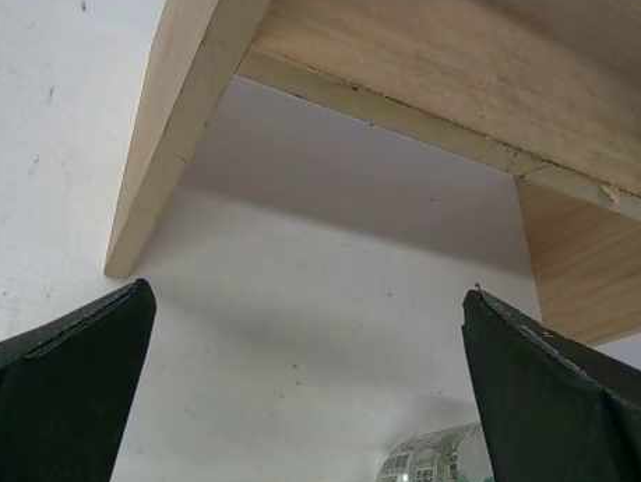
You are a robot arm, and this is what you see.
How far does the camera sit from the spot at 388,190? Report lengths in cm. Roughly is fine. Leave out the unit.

48

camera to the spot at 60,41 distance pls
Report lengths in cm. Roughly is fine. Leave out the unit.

39

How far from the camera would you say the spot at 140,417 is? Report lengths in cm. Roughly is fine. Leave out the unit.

31

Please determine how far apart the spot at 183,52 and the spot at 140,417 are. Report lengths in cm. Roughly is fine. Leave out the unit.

21

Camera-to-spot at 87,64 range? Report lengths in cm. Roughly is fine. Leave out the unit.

39

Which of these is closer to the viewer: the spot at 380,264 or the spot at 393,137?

spot at 380,264

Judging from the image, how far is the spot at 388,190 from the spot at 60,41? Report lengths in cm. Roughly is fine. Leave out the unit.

28

